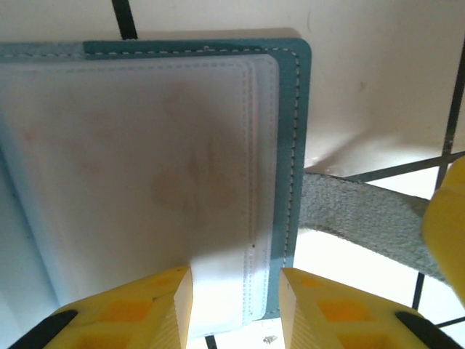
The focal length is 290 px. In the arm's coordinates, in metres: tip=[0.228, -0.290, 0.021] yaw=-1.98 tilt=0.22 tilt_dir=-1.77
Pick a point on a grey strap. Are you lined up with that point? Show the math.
Grey strap: at (363, 218)
Going straight down, the gripper lands at: (231, 269)
Offset right in the picture ≈ 0.042 m
Offset up in the picture ≈ 0.018 m
Picture right, in the arm's axes = (cos(yaw), sin(yaw)) = (cos(-1.98), sin(-1.98)) = (-0.398, -0.917)
Picture up, in the arm's axes = (-sin(yaw), cos(yaw)) = (0.917, -0.398)
Move = offset right * picture right + offset up * picture up = 0.042 * (-0.398, -0.917) + 0.018 * (0.917, -0.398) = (0.000, -0.046) m
Goal = tip + move = (0.228, -0.290) + (0.000, -0.046) = (0.228, -0.336) m
Length of the move = sqrt(0.000^2 + (-0.046)^2) = 0.046 m
Lined up (within 0.02 m)? 0.046 >= 0.02, so no
